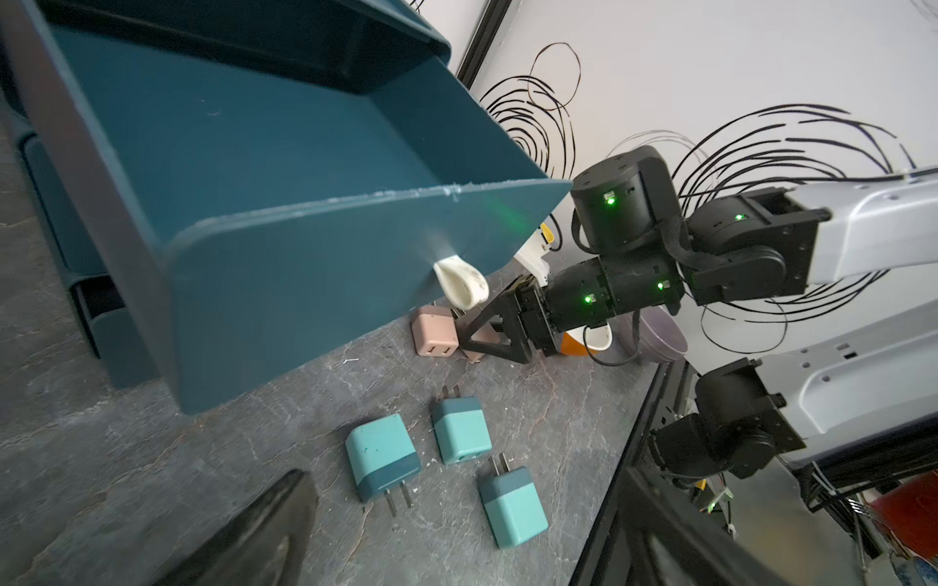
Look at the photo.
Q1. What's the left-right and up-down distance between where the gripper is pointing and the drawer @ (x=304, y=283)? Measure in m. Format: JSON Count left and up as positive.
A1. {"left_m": 0.040, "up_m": 0.054}

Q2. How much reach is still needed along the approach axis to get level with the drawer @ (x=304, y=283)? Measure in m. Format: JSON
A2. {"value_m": 0.011}

